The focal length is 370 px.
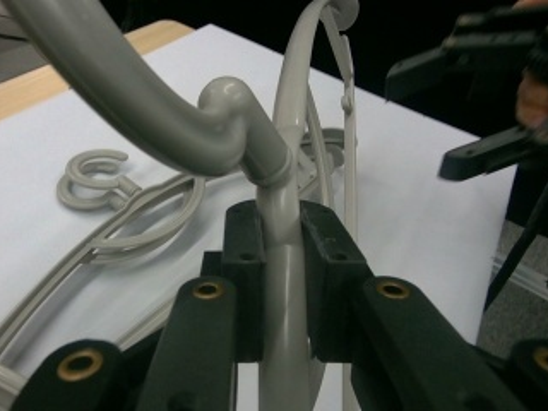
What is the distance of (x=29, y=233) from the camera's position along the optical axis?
0.297m

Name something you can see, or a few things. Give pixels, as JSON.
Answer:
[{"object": "hanger", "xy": [278, 257]}]

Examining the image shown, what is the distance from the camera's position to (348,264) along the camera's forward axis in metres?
0.077

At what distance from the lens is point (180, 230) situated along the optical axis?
0.312m

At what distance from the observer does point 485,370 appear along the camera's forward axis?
54 mm

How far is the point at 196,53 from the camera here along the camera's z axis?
1.771 ft

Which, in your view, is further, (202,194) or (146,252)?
(202,194)

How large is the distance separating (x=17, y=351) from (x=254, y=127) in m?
0.257

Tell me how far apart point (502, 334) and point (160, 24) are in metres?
1.170

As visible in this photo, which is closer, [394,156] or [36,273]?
[36,273]

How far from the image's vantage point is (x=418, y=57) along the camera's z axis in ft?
0.805

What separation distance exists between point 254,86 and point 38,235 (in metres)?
0.331

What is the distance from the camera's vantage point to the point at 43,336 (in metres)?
0.247

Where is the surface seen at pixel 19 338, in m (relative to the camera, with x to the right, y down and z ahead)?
(-0.176, 0.092, 0.243)

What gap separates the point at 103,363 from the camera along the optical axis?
5.5 centimetres

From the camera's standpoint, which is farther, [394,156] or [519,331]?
[519,331]

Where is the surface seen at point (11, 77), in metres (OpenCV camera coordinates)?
(-1.101, -0.536, 1.469)

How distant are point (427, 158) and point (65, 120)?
0.429 metres
